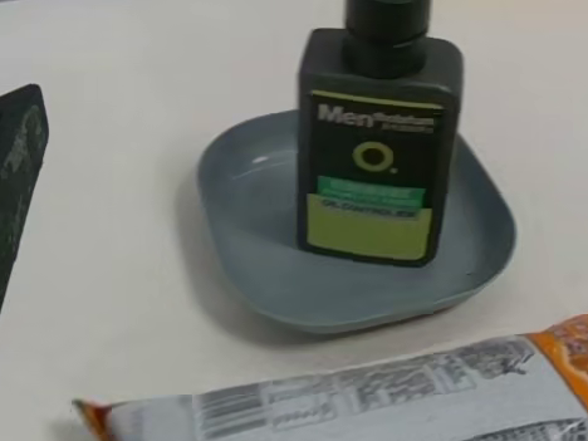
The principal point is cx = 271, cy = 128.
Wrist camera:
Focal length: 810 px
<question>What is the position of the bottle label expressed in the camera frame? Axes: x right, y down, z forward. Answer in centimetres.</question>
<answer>[4.1, 0.2, 31.4]</answer>
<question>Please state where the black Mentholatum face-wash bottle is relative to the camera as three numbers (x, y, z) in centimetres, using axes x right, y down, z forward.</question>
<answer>[4.1, -2.0, 30.1]</answer>
